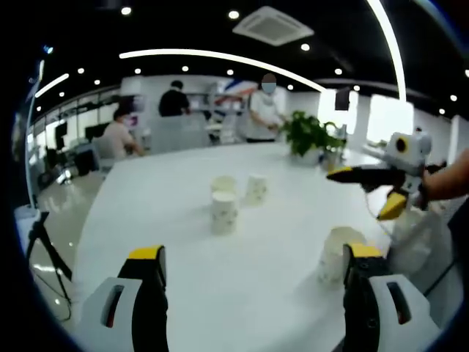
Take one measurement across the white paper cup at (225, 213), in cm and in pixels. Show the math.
Real size ≈ 5.6 cm
Edges: (211, 213), (237, 213)
Size in pixels = 237 − 211 = 26 px
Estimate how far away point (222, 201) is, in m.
0.307
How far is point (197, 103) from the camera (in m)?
4.422
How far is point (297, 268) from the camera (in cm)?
25.0
